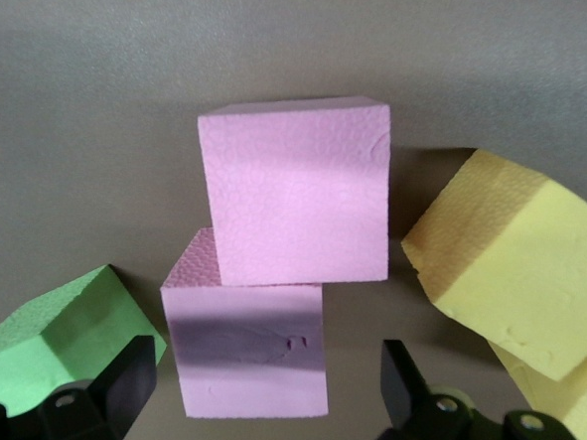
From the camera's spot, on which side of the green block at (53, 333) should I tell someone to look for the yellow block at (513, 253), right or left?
right
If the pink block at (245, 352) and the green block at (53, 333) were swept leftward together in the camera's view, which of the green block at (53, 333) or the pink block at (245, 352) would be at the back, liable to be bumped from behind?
the pink block
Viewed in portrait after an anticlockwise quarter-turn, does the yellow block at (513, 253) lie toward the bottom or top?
top
